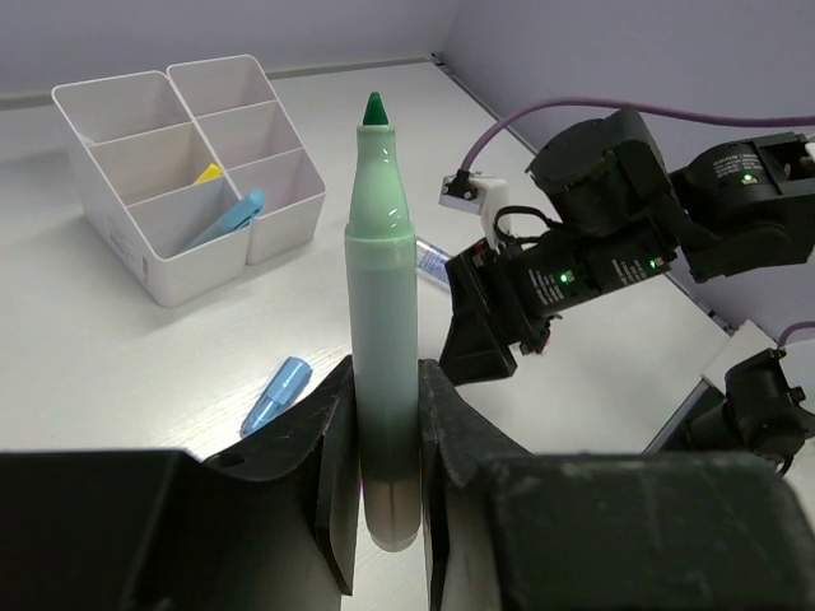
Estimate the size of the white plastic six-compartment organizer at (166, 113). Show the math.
Real size ≈ 21.6 cm
Edge pixels: (84, 212), (286, 112)
Size in the image = √((286 - 84)² + (212 - 112)²) = 225 px
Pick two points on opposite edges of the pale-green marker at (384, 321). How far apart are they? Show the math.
Real size ≈ 1.4 cm
Edge pixels: (350, 322), (416, 321)
Size in the image = √((416 - 350)² + (322 - 321)²) = 66 px
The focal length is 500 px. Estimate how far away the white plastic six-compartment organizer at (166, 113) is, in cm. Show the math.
Depth = focal length × real size / size in the image = 500 × 21.6 / 225 = 48.0 cm
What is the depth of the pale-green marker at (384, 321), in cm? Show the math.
Depth = focal length × real size / size in the image = 500 × 1.4 / 66 = 10.6 cm
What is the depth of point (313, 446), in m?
0.081
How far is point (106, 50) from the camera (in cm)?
58.6
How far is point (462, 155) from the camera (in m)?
0.767
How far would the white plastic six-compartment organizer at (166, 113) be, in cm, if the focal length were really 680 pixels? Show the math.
Depth = focal length × real size / size in the image = 680 × 21.6 / 225 = 65.3 cm
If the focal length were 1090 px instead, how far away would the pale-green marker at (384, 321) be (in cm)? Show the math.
Depth = focal length × real size / size in the image = 1090 × 1.4 / 66 = 23.1 cm
